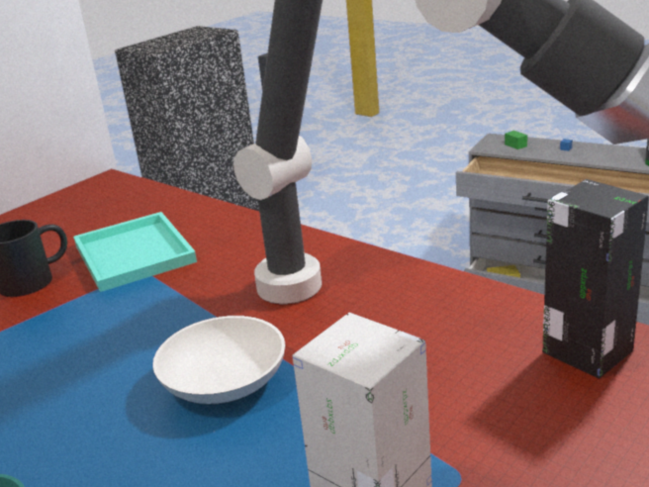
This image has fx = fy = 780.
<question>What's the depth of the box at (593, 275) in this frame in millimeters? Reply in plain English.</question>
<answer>Estimated at 771 mm.</answer>
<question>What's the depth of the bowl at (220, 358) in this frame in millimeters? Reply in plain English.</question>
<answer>Estimated at 908 mm.</answer>
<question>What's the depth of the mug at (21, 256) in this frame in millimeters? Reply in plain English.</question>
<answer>Estimated at 1074 mm.</answer>
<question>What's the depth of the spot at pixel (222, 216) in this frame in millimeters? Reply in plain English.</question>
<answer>Estimated at 1274 mm.</answer>
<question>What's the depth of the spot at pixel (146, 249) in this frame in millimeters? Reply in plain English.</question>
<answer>Estimated at 1182 mm.</answer>
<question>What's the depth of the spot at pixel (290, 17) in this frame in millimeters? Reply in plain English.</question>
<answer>Estimated at 814 mm.</answer>
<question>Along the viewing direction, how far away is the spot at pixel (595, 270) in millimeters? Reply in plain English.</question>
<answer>Estimated at 767 mm.</answer>
